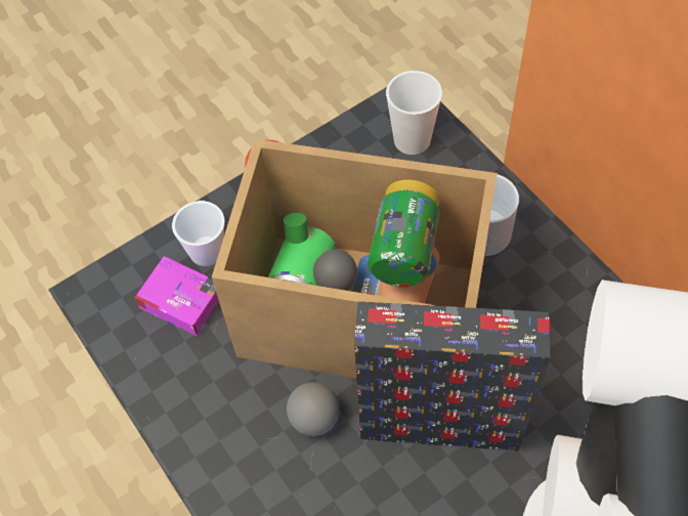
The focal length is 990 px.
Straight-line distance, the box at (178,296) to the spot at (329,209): 0.24 m.
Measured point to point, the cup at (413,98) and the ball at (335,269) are 0.35 m apart.
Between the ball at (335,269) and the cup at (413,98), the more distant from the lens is the cup.
